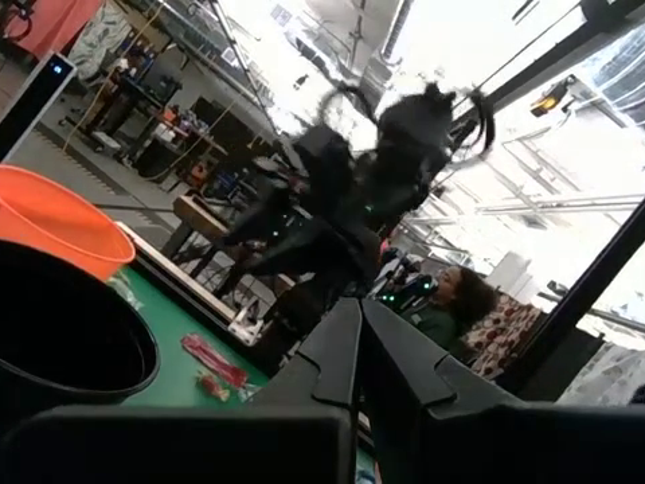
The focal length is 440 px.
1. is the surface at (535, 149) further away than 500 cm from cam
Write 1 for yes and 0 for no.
0
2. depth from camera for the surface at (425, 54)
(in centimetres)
It's roughly 387.9 cm from the lens.
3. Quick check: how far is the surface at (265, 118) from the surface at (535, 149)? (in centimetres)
Close to 285.2 cm.
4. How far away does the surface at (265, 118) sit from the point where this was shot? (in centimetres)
Somewhere near 497.4 cm.
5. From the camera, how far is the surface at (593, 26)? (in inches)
It's 67.0 in away.
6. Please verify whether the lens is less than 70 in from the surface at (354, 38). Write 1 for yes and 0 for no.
0
